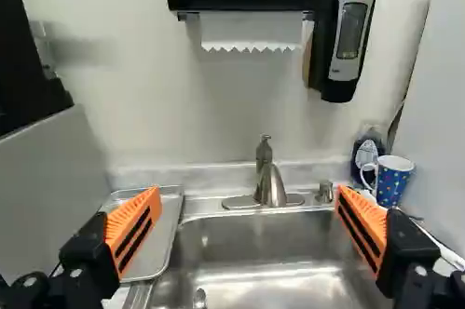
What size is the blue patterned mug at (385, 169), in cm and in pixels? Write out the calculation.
True size ≈ 12.9 cm
Opposite edges: (375, 196), (392, 155)
Apparent size = √((392 - 375)² + (196 - 155)²) = 44 px
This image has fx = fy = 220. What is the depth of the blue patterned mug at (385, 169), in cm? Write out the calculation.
Distance = focal length · true size / apparent size = 220 · 12.9 / 44 = 64.5 cm
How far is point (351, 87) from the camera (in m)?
0.59
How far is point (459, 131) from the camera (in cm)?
48.7
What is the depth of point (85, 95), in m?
0.63
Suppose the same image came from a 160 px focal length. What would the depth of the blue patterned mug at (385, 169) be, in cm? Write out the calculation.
Distance = focal length · true size / apparent size = 160 · 12.9 / 44 = 46.9 cm
